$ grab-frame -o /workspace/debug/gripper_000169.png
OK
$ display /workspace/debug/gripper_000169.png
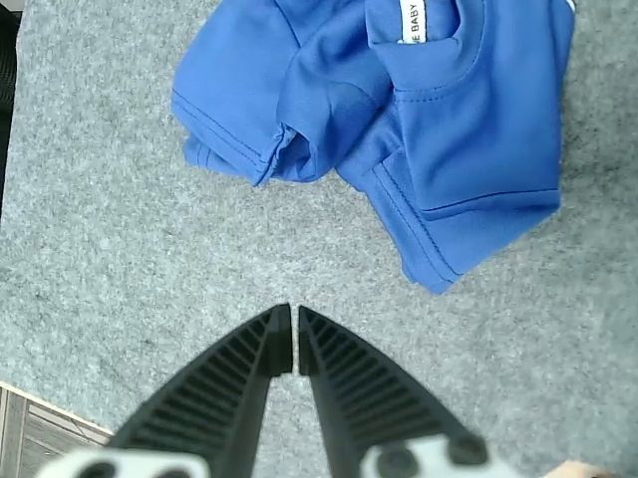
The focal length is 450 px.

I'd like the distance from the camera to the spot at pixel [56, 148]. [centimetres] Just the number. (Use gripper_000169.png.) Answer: 35
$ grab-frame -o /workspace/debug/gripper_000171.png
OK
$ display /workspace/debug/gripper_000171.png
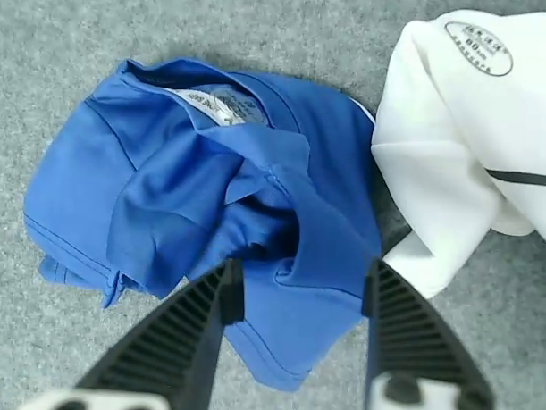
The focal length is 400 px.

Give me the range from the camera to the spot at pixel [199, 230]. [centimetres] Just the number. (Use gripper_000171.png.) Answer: 21
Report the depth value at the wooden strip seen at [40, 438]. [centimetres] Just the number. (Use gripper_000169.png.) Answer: 123
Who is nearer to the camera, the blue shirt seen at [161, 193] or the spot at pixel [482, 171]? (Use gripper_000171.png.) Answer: spot at pixel [482, 171]
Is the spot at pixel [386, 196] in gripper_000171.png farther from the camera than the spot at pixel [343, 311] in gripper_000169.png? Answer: Nope.
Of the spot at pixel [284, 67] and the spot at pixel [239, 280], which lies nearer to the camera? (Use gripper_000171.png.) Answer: spot at pixel [239, 280]
